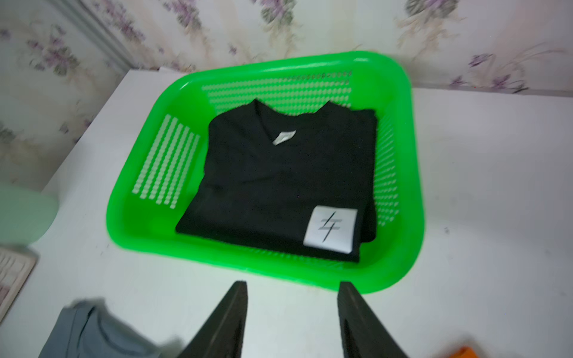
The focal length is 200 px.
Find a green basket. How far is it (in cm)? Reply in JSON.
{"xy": [359, 80], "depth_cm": 27.2}
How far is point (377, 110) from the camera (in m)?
0.276
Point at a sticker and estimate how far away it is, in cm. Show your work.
Position in the image: (329, 234)
Edge pixels: (308, 223), (353, 231)
Size in the image = √((353 - 308)² + (231 - 223)²) = 46 px
Real size ≈ 4.8 cm
Depth = focal length × real size / size in the image = 200 × 4.8 / 46 = 20.9 cm
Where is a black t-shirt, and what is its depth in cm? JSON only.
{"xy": [267, 185], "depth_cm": 29.5}
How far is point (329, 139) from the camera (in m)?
0.293
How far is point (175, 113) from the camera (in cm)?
34.3
